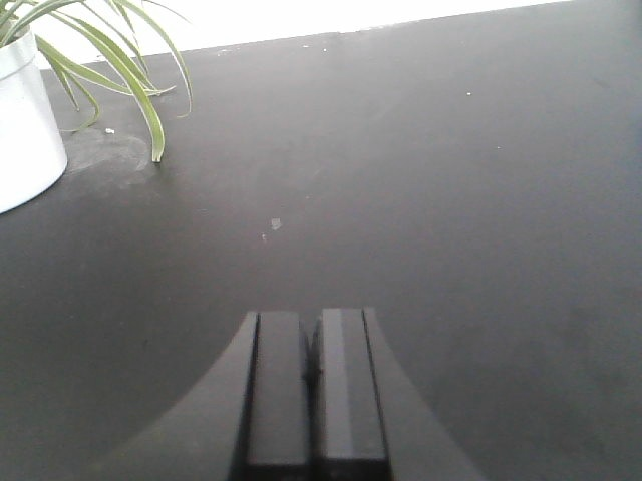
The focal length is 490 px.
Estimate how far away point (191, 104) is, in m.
0.597
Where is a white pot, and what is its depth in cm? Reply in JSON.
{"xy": [32, 150], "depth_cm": 44.2}
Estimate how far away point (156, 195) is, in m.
0.436
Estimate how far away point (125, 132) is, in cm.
55.4
